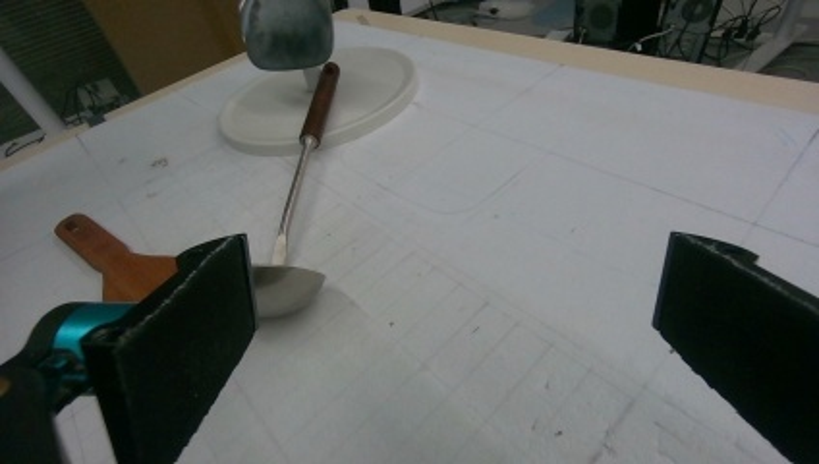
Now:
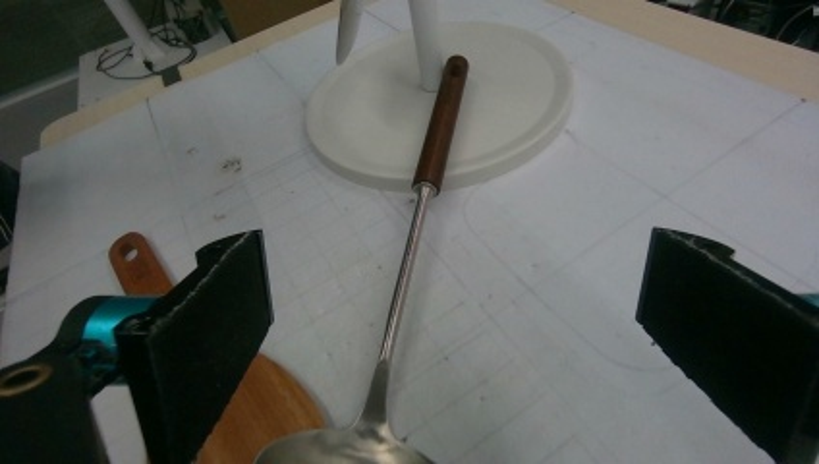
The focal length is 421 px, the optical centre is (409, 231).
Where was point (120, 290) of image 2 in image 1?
[68, 254]
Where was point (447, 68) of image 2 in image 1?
[323, 71]
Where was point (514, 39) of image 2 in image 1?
[376, 54]
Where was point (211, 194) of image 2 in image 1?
[143, 183]
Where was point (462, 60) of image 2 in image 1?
[334, 65]
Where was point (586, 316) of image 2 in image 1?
[422, 194]
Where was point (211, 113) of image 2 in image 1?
[138, 134]
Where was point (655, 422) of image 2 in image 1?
[462, 234]
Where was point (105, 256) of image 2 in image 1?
[51, 234]
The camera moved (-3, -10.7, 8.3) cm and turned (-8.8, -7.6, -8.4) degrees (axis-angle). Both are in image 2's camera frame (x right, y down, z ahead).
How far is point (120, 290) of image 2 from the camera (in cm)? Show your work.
Same point in image 1: (68, 254)
Lens distortion: small
Without the rotation = (68, 254) rotated by (8.8, 7.6, 8.4) degrees = (153, 148)
Shift in y = 148 − 290 = -142 px
Pixels from centre = 148 − 231 = -83 px
Depth = (focal length × move down − pixels from centre × move ahead) / shift = (421 × (-10.7) − (-83) × 8.3) / (-142) = (-4504.7 − (-688.9)) / (-142) = -3815.8 / (-142) = 26.9 cm
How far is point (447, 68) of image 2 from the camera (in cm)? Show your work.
Same point in image 1: (323, 71)
Lens distortion: small
Without the rotation = (323, 71) rotated by (8.8, 7.6, 8.4) degrees = (406, -13)
Shift in y = -13 − 68 = -81 px
Pixels from centre = -13 − 231 = -244 px
Depth = (focal length × move down − pixels from centre × move ahead) / shift = (421 × (-10.7) − (-244) × 8.3) / (-81) = (-4504.7 − (-2025.2)) / (-81) = -2479.5 / (-81) = 30.6 cm
